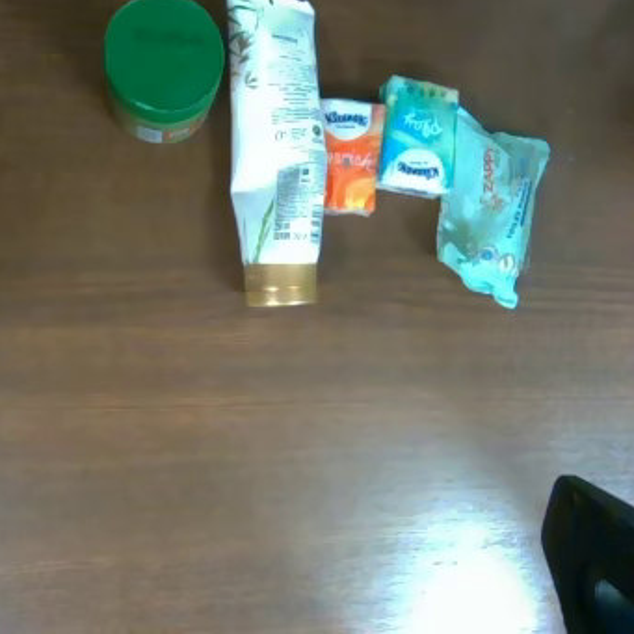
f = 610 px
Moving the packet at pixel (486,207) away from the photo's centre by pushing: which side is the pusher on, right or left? Left.
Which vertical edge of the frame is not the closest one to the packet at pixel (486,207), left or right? Left.
